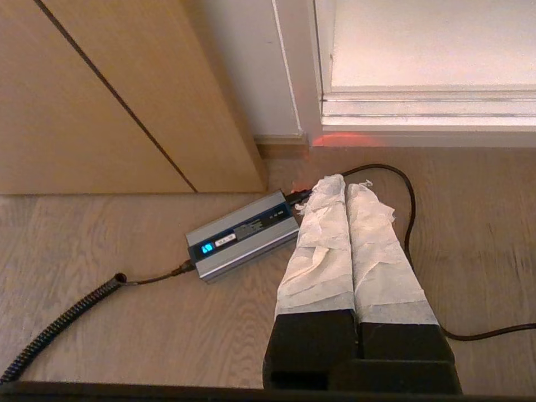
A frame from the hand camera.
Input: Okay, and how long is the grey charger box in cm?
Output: 22.3 cm
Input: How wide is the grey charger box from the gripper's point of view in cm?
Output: 10.8 cm
